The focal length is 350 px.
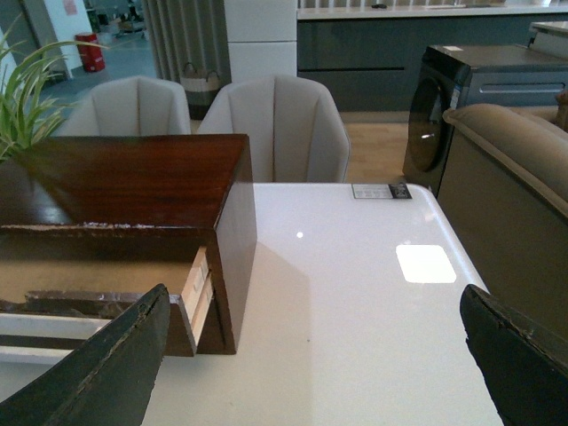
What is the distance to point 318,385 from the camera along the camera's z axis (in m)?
0.444

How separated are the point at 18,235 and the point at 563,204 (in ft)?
4.161

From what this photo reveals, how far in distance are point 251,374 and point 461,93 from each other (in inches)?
67.85

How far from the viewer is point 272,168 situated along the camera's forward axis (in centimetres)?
128.0

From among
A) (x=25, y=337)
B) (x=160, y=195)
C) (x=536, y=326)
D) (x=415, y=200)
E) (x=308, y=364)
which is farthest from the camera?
(x=415, y=200)

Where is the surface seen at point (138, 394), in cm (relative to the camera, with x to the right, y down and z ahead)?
(-3.4, 4.1, 8.2)

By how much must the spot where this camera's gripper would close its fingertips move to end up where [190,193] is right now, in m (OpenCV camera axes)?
(-0.115, -0.049, 0.303)

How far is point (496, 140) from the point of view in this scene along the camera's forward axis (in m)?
1.358

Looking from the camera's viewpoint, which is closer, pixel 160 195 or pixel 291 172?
pixel 160 195

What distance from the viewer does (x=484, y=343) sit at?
88mm

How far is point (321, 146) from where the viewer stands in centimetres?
114.4

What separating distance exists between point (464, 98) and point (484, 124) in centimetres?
30.4

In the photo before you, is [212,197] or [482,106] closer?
[212,197]

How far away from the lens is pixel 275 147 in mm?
1242

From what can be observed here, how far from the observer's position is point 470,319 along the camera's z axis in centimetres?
9.5

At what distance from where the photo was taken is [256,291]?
58.1 cm

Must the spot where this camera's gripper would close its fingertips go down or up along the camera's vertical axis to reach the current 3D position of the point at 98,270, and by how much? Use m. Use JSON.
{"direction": "down", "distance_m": 0.041}

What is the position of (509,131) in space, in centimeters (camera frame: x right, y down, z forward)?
(85.1, -32.2, 131.9)

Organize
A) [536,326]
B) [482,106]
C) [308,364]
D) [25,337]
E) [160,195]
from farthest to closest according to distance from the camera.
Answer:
1. [482,106]
2. [308,364]
3. [160,195]
4. [25,337]
5. [536,326]

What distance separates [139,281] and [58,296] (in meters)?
0.110

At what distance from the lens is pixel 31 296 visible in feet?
0.983

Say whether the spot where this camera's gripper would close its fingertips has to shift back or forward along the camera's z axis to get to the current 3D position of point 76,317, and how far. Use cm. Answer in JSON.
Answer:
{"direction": "forward", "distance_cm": 20.6}

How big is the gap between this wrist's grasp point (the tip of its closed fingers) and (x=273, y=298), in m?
0.480

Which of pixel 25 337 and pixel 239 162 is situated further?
pixel 239 162

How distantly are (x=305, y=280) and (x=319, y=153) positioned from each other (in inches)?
25.26

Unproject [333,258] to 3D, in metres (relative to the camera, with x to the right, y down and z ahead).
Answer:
(0.090, 0.076, 0.651)

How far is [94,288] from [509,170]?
139.2 cm
